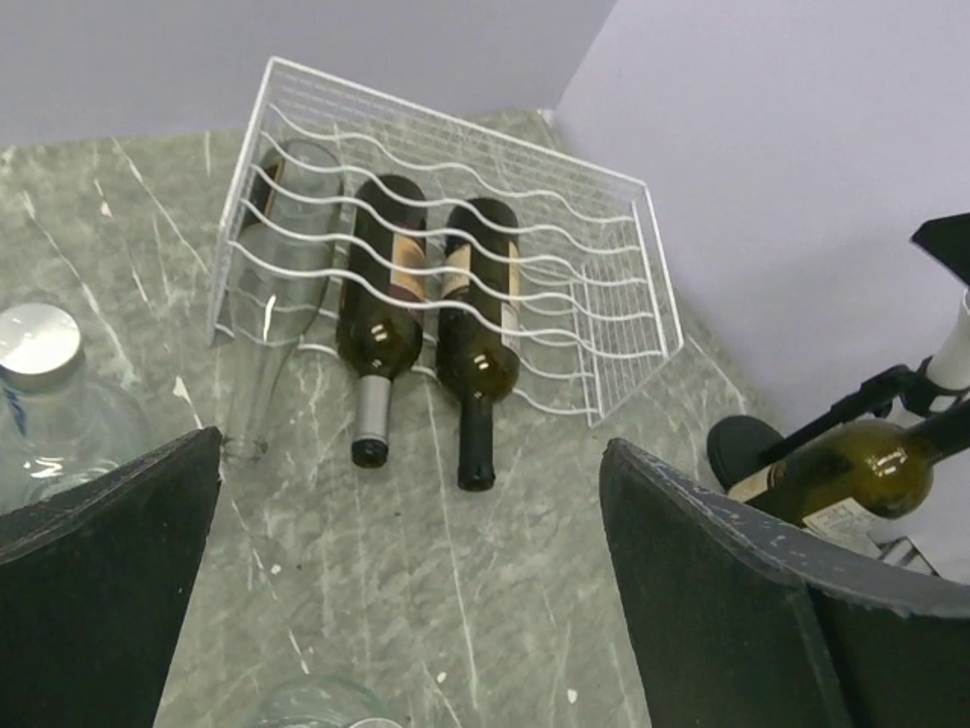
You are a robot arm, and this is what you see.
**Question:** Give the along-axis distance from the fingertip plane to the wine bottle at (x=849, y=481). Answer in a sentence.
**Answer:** Along the gripper's pointing direction, the wine bottle at (x=849, y=481) lies ahead of the fingertips by 6.0 inches.

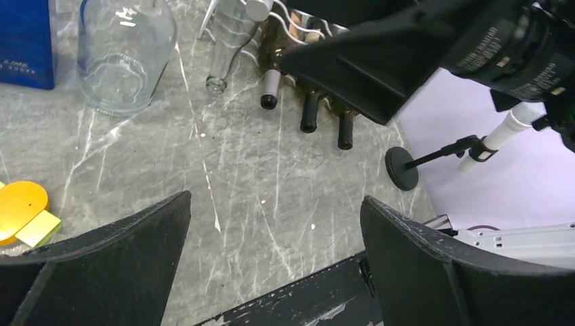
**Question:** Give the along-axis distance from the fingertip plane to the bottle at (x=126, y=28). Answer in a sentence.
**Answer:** Along the gripper's pointing direction, the bottle at (x=126, y=28) lies ahead of the fingertips by 7.9 inches.

